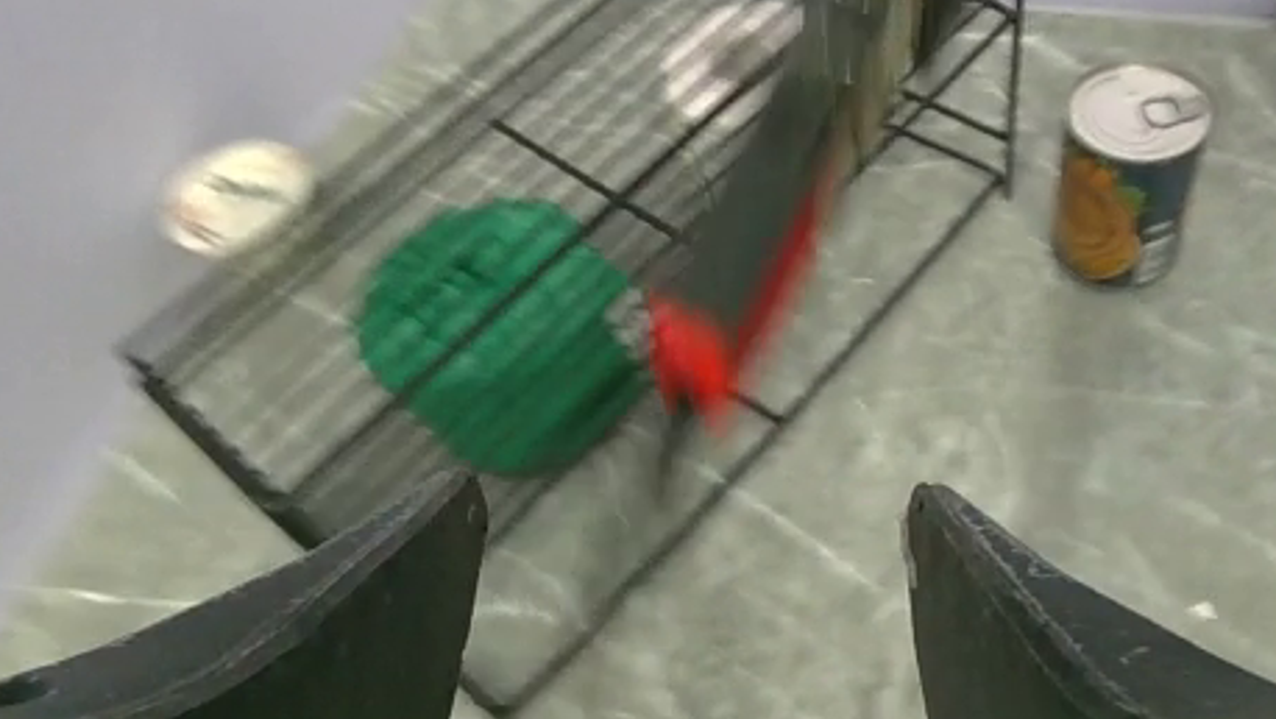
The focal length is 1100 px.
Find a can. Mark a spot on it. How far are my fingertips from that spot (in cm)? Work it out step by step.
Where the fingertips would meet: at (691, 507), depth ≈ 14.9 cm
Can: at (1138, 118), depth ≈ 55.6 cm
Ahead = object depth − fingertip depth = 55.6 − 14.9 = 40.7 cm
Right of the fingertips ≈ 21.2 cm
Down from the fingertips ≈ -15.0 cm
Straight-line distance = √(ahead² + right² + down²) = √(40.7² + 21.2² + (-15.0)²) = 48.3 cm
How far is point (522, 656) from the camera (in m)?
0.560
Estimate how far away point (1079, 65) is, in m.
0.732
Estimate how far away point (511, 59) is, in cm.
82.9
